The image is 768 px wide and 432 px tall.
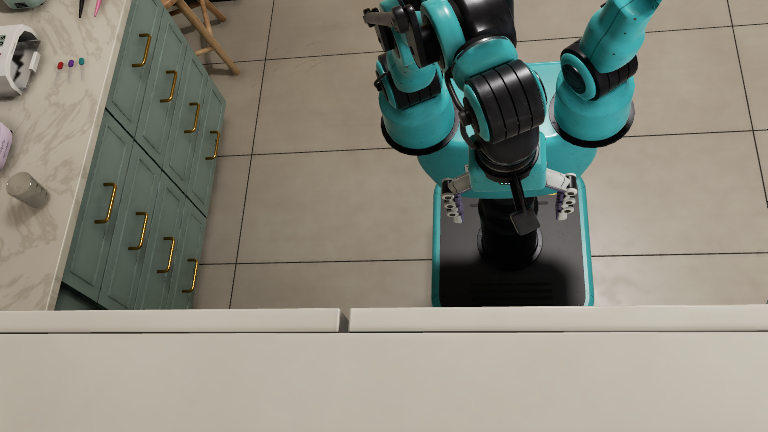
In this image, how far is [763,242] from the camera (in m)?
2.310

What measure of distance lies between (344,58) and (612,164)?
3.704 feet

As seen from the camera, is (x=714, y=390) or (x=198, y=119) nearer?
(x=714, y=390)

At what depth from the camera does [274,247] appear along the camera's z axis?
2.609 m

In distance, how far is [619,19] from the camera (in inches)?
45.37

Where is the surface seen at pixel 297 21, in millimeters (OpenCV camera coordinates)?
(-363, -816, 3049)

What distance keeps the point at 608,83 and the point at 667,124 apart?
4.482ft

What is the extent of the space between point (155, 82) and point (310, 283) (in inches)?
32.94

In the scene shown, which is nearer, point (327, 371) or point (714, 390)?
point (714, 390)

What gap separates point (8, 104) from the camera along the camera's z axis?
1960 mm

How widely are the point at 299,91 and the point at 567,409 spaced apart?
8.396ft

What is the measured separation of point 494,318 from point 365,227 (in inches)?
82.78

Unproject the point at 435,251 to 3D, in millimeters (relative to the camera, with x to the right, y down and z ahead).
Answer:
(159, 109, 2235)

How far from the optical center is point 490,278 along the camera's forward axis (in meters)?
2.165

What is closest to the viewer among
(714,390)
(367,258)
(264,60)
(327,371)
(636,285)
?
(714,390)

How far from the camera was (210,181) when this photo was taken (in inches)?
103.47

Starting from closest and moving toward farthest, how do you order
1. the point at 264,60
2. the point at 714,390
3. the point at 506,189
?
the point at 714,390 < the point at 506,189 < the point at 264,60

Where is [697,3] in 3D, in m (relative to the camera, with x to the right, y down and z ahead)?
(1.183, -0.802, 2.740)

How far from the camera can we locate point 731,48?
2.632 meters

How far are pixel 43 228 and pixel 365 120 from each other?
1323 millimetres

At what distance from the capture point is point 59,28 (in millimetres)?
2050

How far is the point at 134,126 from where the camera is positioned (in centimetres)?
211.1

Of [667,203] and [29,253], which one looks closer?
[29,253]
